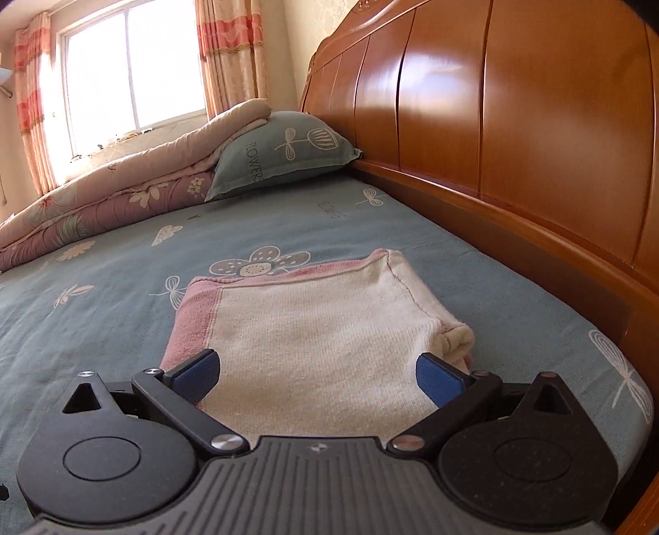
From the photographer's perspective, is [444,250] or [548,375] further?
[444,250]

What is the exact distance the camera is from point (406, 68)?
0.499 m

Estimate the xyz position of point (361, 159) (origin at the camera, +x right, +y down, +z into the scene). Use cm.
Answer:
(11.3, -33.1, 77.9)

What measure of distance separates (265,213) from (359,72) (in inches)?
20.43

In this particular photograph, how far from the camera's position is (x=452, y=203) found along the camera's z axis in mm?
432

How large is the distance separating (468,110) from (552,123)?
160 millimetres

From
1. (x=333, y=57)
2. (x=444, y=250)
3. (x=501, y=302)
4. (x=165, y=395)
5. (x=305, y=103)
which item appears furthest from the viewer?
(x=305, y=103)

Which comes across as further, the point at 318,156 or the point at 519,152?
the point at 318,156

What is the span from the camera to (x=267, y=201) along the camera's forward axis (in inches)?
30.02

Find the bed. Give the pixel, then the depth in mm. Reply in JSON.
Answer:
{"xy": [103, 296], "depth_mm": 435}

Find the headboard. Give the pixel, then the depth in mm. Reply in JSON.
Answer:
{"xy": [515, 124], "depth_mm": 286}

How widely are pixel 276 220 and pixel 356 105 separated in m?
0.450

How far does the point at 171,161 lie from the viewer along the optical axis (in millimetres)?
856

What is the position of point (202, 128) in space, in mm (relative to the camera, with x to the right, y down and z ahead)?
(-378, -499, 855)

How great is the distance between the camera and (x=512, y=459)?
0.045 metres

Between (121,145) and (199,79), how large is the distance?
0.861 m

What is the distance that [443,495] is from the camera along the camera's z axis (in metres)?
0.040

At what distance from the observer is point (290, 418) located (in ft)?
0.547

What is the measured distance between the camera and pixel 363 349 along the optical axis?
192mm
